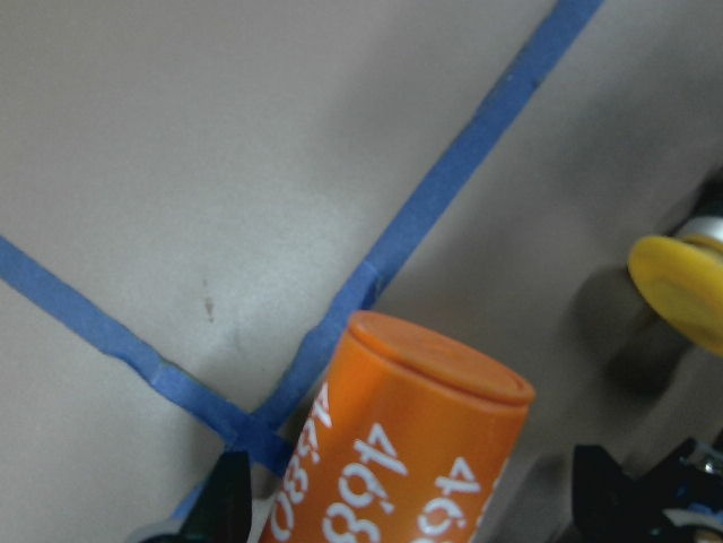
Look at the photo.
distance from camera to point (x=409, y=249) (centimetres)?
roughly 14.5 cm
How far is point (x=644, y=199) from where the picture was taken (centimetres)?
roughly 14.4 cm
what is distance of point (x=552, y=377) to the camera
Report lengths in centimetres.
roughly 14.9 cm
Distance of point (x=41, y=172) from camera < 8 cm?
nope
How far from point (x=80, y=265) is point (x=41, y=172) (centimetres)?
roughly 2.7 cm
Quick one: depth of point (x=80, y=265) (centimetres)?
roughly 14.5 cm
